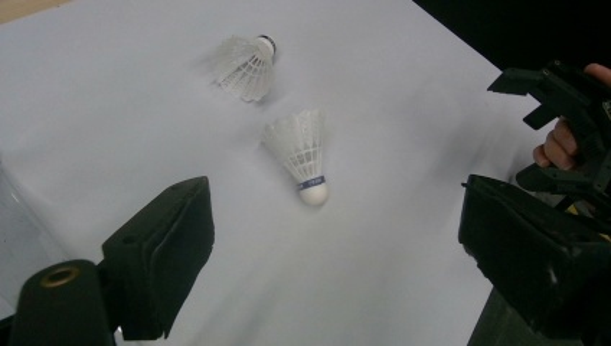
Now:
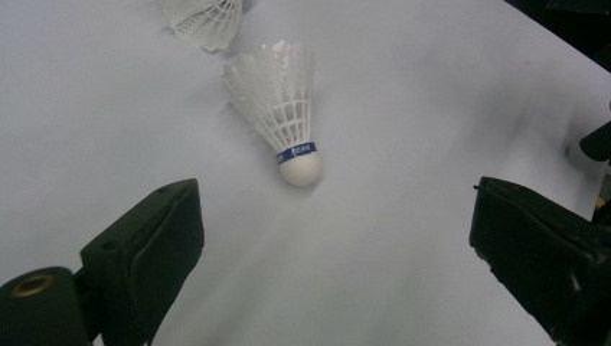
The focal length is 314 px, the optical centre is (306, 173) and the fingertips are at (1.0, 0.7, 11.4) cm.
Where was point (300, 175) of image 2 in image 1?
[313, 197]
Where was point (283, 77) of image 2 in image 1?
[304, 133]
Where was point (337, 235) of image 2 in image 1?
[338, 240]
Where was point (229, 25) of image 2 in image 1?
[261, 79]
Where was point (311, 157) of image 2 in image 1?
[322, 187]
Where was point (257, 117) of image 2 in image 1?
[285, 158]
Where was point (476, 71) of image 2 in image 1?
[447, 113]
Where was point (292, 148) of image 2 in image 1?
[309, 181]
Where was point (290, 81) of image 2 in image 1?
[309, 136]
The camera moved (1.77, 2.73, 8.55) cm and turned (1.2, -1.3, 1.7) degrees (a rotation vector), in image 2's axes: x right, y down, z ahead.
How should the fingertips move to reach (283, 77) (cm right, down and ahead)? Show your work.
Match in image 1: (304, 133)
Lens distortion: small
With the camera's turn undone = (304, 133) rotated by (-1.2, 1.3, -1.7) degrees = (310, 140)
Disparity in y = 140 - 77 = 63 px
Pixels from centre = 140 - 173 = -33 px
Depth = (focal length × move down - pixels from centre × move ahead) / disparity = (314 × 2.73 - (-33) × 8.55) / 63 = (857.22 - (-282.15)) / 63 = 1139.37 / 63 = 18.1 cm
Right of the camera = (x - centre x) × depth / focal length = (283 - 306) × 18.1 / 314 = -1.3 cm
Down from the camera = (y - centre y) × depth / focal length = (77 - 173) × 18.1 / 314 = -5.5 cm
Offset = (right, down, depth) - fingertips = (-1.3, -5.5, 18.1) - (1.0, 0.7, 11.4) = (-2.3, -6.2, 6.7) cm
Would closing now pinch that exact spot? no
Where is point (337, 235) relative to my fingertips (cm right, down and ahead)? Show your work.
Match in image 1: (338, 240)
Lens distortion: small, but the shift is too small to rely on once the turn is undone
Depth ≈ 19.5 cm
Right of the camera = (x - centre x) × depth / focal length = (337 - 306) × 19.5 / 314 = 1.9 cm
Down from the camera = (y - centre y) × depth / focal length = (235 - 173) × 19.5 / 314 = 3.9 cm
Offset = (right, down, depth) - fingertips = (1.9, 3.9, 19.5) - (1.0, 0.7, 11.4) = (0.9, 3.2, 8.1) cm
Would closing now pinch that exact spot? no
